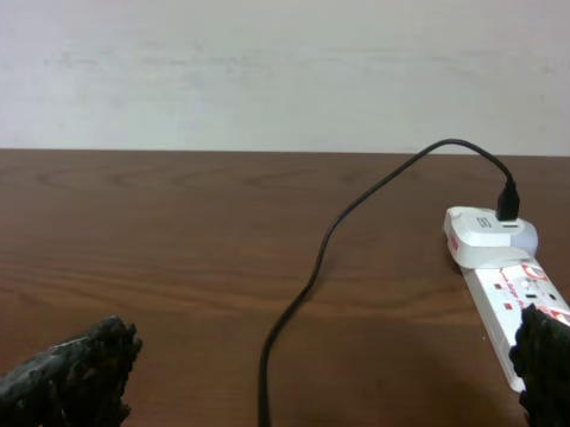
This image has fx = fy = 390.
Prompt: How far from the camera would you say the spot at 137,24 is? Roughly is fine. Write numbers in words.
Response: twenty-two inches

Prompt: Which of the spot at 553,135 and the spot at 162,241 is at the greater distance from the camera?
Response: the spot at 553,135

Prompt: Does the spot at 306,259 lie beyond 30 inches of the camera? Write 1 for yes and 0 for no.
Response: 0

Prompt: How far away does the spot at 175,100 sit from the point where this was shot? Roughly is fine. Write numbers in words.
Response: twenty-four inches

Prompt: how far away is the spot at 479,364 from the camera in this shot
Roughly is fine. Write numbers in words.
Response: ten inches

